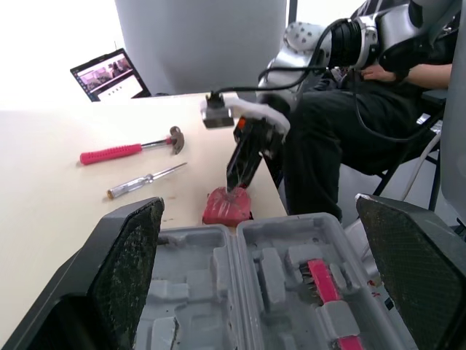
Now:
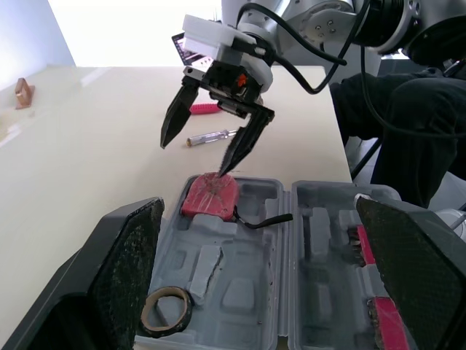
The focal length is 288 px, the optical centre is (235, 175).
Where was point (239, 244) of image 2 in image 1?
[194, 307]
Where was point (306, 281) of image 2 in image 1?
[271, 334]
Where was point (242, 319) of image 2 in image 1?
out of view
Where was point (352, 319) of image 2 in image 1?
out of view
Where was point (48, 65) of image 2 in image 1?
out of view
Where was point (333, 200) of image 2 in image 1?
[279, 235]
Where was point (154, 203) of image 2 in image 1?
on the gripper
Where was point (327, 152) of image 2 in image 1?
[263, 183]
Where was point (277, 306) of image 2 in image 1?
out of view
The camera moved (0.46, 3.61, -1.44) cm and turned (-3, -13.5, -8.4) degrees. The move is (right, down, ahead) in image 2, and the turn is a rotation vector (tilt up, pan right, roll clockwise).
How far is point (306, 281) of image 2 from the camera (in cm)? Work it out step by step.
Match in image 1: (271, 334)
Lens distortion: small
Without the rotation = (271, 334) rotated by (3, 13.5, 8.4) degrees = (317, 331)
Parallax in y = 331 - 281 = 50 px
Pixels from centre = 331 - 175 = 156 px
Depth = (focal length · move down - pixels from centre · move ahead) / parallax = (288 · 3.61 - 156 · (-1.44)) / 50 = (1039.68 - (-224.64)) / 50 = 1264.32 / 50 = 25.3 cm
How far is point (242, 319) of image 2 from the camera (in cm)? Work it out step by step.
Match in image 1: out of view, so can't triangulate
Depth ≈ 22.3 cm
